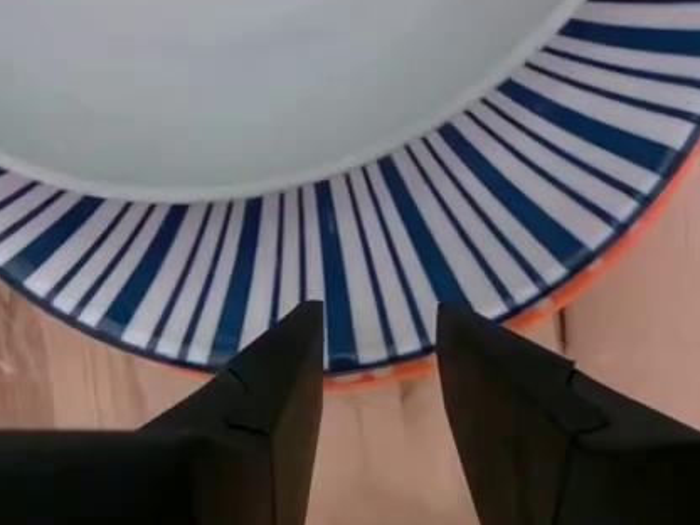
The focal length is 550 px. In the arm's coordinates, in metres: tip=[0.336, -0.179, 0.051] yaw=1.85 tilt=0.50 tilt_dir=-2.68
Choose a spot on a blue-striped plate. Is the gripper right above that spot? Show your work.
Blue-striped plate: at (340, 268)
Spot straight below the gripper: (379, 325)
Gap right in the picture ≈ -0.009 m
Gap up in the picture ≈ 0.013 m
Picture right, in the arm's axes = (cos(yaw), sin(yaw)) = (cos(1.85), sin(1.85)) = (-0.276, 0.961)
Picture up, in the arm's axes = (-sin(yaw), cos(yaw)) = (-0.961, -0.276)
Move = gap right · picture right + gap up · picture up = -0.009 · (-0.276, 0.961) + 0.013 · (-0.961, -0.276) = (-0.010, -0.012) m
Target = tip + move = (0.336, -0.179) + (-0.010, -0.012) = (0.326, -0.191) m
Distance to move = √((-0.010)² + (-0.012)²) = 0.016 m
Lined up (within 0.02 m)? 0.016 < 0.02, so yes
